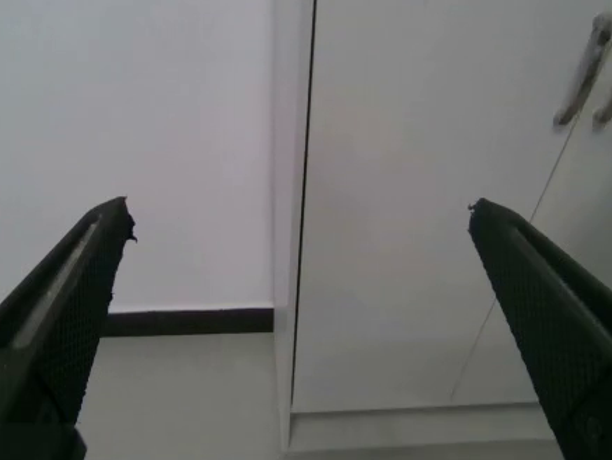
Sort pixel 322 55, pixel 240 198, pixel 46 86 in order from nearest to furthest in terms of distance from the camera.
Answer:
1. pixel 322 55
2. pixel 46 86
3. pixel 240 198

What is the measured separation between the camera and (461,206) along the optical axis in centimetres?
42.7

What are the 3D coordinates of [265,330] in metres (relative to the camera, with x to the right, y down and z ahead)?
(-0.079, 0.185, 0.832)

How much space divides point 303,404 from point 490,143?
40.1cm

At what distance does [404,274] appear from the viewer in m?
0.47

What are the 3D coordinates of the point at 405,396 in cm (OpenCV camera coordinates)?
(13.2, 22.5, 62.4)

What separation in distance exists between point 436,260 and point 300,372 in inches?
8.50

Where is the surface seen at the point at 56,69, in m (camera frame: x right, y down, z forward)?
(-0.309, -0.199, 0.528)

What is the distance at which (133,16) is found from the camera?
1.676 feet

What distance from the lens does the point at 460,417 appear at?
753 mm

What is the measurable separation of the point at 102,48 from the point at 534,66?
0.46 meters

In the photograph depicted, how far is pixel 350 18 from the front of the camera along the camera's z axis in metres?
0.31

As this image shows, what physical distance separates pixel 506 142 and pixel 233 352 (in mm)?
583

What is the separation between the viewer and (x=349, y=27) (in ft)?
1.02

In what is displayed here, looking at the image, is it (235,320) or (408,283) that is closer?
(408,283)

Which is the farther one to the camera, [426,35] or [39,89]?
[39,89]

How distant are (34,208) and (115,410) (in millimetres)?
350

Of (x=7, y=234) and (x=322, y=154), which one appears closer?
(x=322, y=154)

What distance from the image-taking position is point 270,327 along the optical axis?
827 millimetres

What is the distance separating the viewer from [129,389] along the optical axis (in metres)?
0.74

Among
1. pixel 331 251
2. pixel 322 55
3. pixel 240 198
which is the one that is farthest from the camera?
pixel 240 198

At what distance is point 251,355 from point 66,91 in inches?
20.30

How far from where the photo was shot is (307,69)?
32.4 cm
